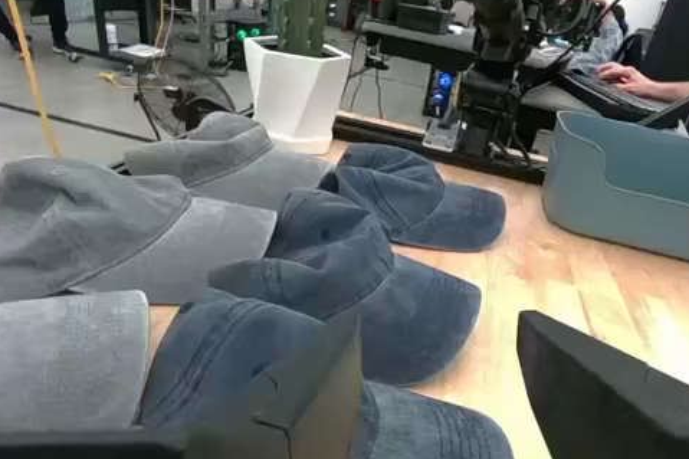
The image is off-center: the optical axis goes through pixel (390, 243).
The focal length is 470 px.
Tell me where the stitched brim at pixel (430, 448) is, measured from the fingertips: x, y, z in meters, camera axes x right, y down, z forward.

0.009, 0.080, 0.116

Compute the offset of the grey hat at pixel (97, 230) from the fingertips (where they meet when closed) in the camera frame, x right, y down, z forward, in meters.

-0.223, -0.028, 0.225

